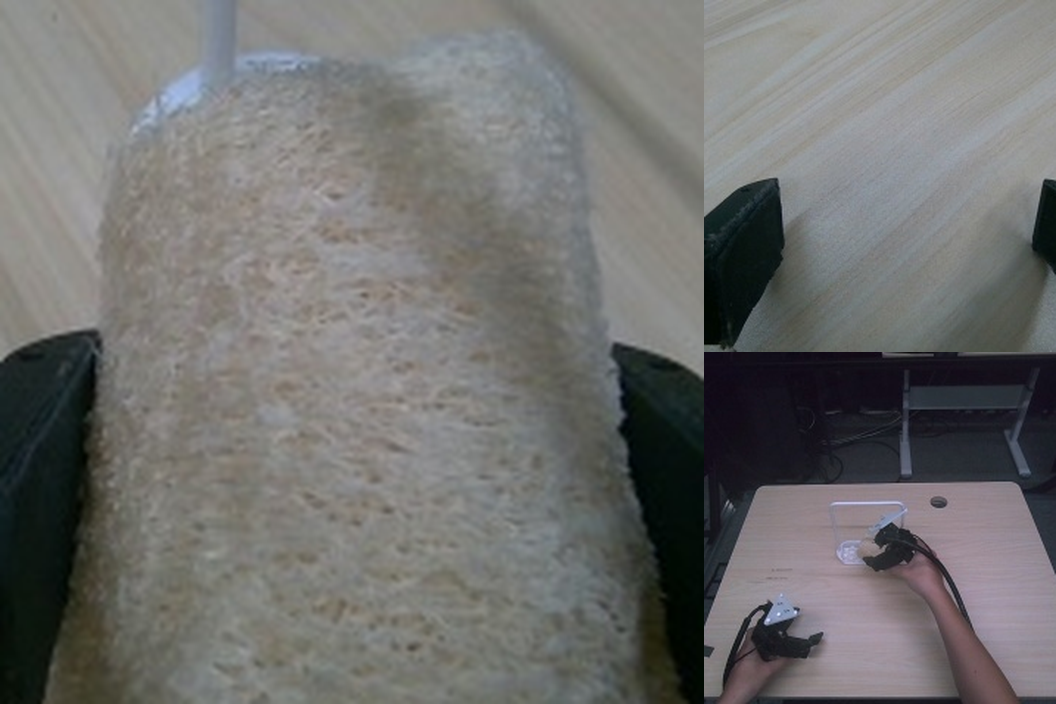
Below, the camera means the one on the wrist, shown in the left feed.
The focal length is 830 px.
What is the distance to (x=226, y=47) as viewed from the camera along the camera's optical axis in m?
0.178

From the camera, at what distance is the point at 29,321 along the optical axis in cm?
16.8

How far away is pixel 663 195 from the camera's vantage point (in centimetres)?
21.0

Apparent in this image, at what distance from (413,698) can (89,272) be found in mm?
140

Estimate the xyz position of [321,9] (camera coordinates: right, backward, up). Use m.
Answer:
(-0.009, -0.221, 0.092)

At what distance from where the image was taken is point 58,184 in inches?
7.24

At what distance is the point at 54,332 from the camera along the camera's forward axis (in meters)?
0.169

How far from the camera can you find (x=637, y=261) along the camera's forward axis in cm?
20.1

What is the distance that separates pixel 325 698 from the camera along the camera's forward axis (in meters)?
0.056

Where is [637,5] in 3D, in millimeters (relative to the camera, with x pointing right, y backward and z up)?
(79, -238, 97)

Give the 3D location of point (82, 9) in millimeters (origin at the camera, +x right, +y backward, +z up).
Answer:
(-71, -208, 90)

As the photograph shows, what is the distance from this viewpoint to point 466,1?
0.752 feet

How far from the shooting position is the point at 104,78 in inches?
7.84
